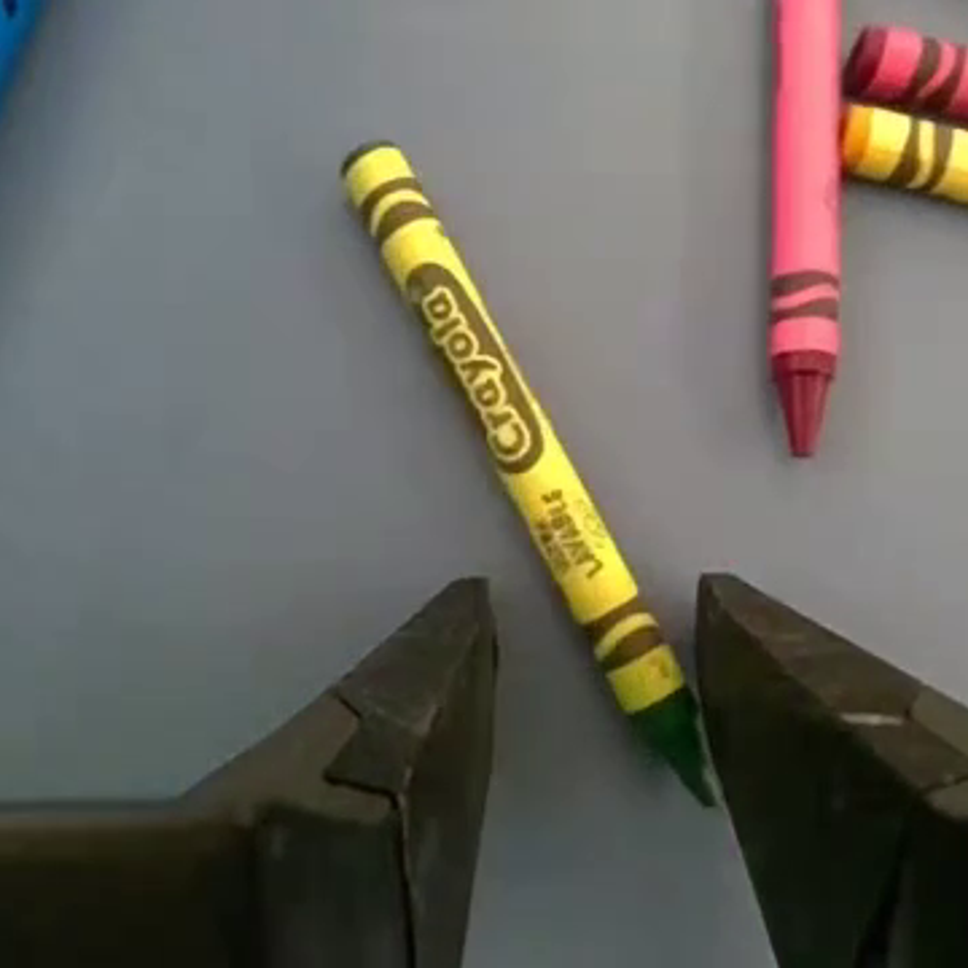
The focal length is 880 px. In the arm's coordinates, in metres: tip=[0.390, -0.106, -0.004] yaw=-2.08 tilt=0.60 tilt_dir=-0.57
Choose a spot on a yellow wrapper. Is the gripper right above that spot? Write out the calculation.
Yellow wrapper: pixel (506, 426)
Where the gripper would land: (586, 628)
Offset right in the image ≈ -0.010 m
Offset up in the image ≈ 0.024 m
Image right, in the arm's axes = (cos(yaw), sin(yaw)) = (cos(-2.08), sin(-2.08)) = (-0.487, -0.873)
Image up, in the arm's axes = (-sin(yaw), cos(yaw)) = (0.873, -0.487)
Move = offset right × image right + offset up × image up = -0.010 × (-0.487, -0.873) + 0.024 × (0.873, -0.487) = (0.026, -0.003) m
New position = tip + move = (0.390, -0.106) + (0.026, -0.003) = (0.416, -0.109) m
Length of the move = √(0.026² + (-0.003)²) = 0.026 m
Lined up (within 0.02 m)? 0.026 ≥ 0.02, so no
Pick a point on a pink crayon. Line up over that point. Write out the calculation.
Pink crayon: pixel (805, 219)
Where the gripper would land: (586, 628)
Offset right in the image ≈ 0.029 m
Offset up in the image ≈ 0.051 m
Image right, in the arm's axes = (cos(yaw), sin(yaw)) = (cos(-2.08), sin(-2.08)) = (-0.487, -0.873)
Image up, in the arm's axes = (-sin(yaw), cos(yaw)) = (0.873, -0.487)
Move = offset right × image right + offset up × image up = 0.029 × (-0.487, -0.873) + 0.051 × (0.873, -0.487) = (0.030, -0.050) m
New position = tip + move = (0.390, -0.106) + (0.030, -0.050) = (0.420, -0.156) m
Length of the move = √(0.030² + (-0.050)²) = 0.058 m
Lined up to begin with (within 0.02 m)? 0.058 ≥ 0.02, so no
